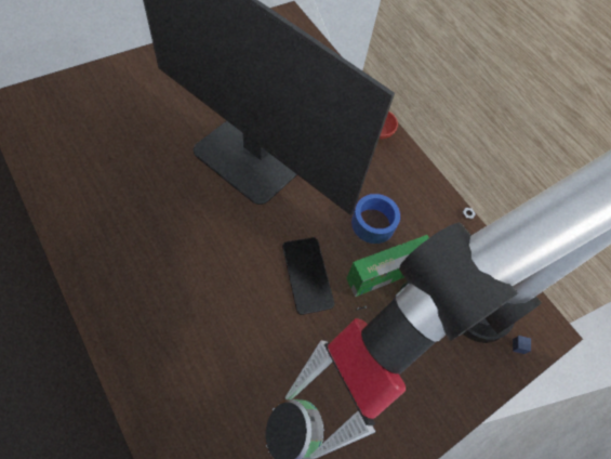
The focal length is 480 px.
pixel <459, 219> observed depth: 108.8cm
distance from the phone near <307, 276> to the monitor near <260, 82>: 38.7cm
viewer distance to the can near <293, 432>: 66.9cm
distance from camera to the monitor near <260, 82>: 87.3cm
